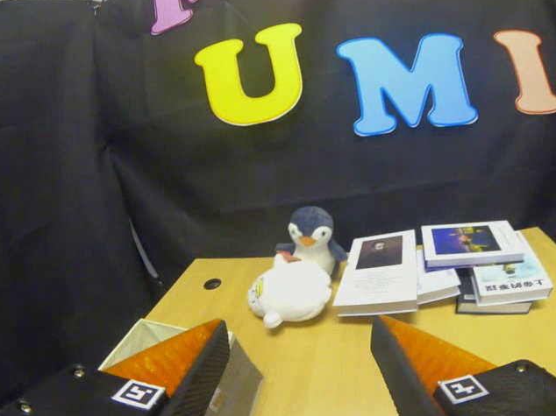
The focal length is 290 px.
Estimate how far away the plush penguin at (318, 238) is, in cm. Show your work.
Actual size ≈ 14.5 cm
Opposite edges: (288, 226), (343, 249)
Size in pixels = √((343 − 288)² + (249 − 226)²) = 60 px
Depth = focal length × actual size / size in pixels = 290 × 14.5 / 60 = 70.1 cm
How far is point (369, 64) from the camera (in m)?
0.653
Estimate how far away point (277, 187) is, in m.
0.856
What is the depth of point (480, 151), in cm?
67.1
